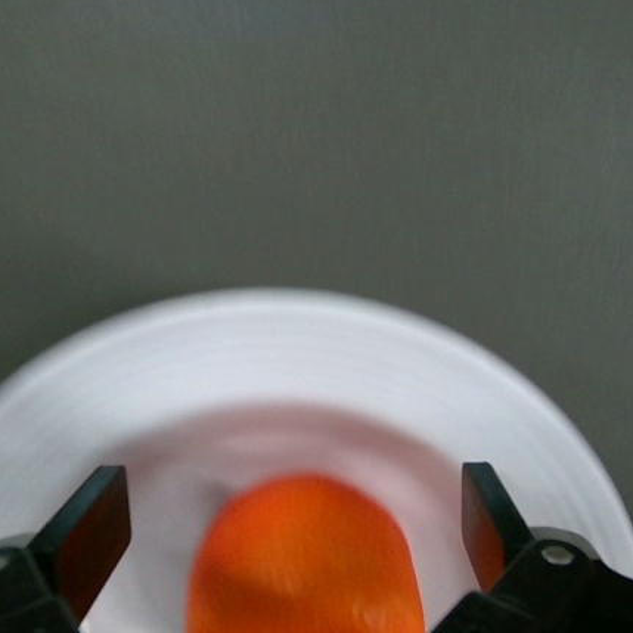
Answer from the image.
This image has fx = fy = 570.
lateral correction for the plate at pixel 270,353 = Left by 0.3 inches
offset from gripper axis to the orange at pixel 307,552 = Right by 0.1 inches and down by 0.2 inches
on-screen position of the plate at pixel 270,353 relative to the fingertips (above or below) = Above
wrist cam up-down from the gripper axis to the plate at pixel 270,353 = Up by 1.7 inches
